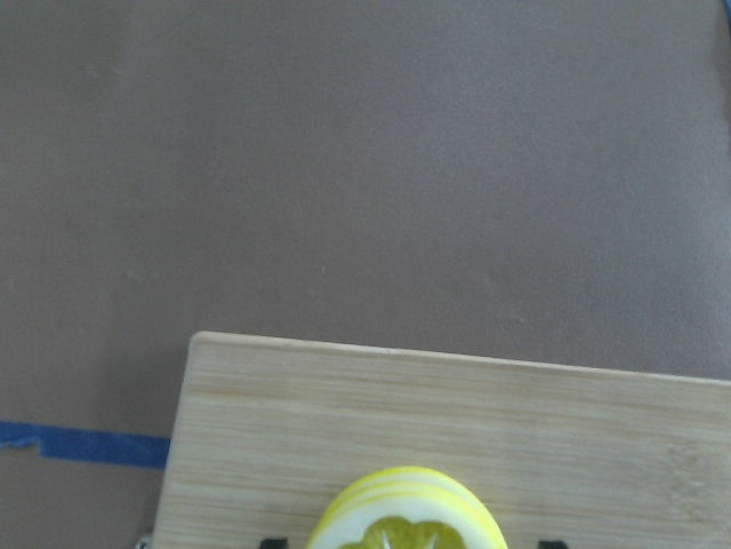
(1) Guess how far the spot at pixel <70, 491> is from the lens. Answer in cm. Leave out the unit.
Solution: 17
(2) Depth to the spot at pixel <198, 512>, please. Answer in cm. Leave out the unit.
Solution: 16
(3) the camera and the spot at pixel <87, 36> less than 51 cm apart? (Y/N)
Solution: Y
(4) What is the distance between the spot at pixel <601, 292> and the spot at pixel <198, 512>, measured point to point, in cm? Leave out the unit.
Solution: 15
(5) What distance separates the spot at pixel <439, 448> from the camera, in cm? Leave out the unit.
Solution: 16
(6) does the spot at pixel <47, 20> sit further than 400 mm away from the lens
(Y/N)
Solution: N
